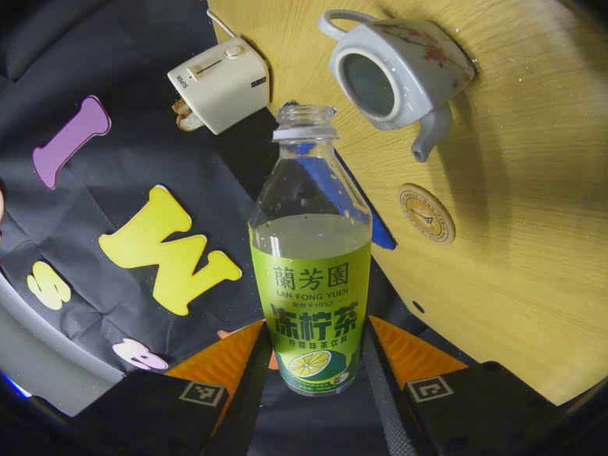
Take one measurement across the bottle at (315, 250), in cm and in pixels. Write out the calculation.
Physical span ≈ 4.8 cm
Opposite edges: (251, 250), (369, 250)
Span in pixels = 369 - 251 = 118 px
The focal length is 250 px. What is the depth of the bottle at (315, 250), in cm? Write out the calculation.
Distance = focal length × physical span / span in pixels = 250 × 4.8 / 118 = 10.2 cm
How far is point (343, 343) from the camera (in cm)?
10.9
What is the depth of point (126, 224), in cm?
52.5
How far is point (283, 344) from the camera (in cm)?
11.1
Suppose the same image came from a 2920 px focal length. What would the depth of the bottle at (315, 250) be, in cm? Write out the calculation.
Distance = focal length × physical span / span in pixels = 2920 × 4.8 / 118 = 118.8 cm
